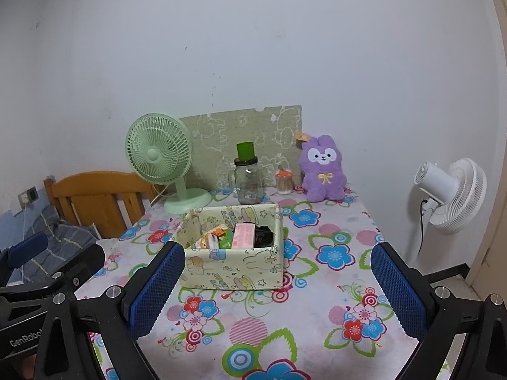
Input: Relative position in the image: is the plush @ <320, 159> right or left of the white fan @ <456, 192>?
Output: Left.
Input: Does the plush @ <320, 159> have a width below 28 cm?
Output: Yes.
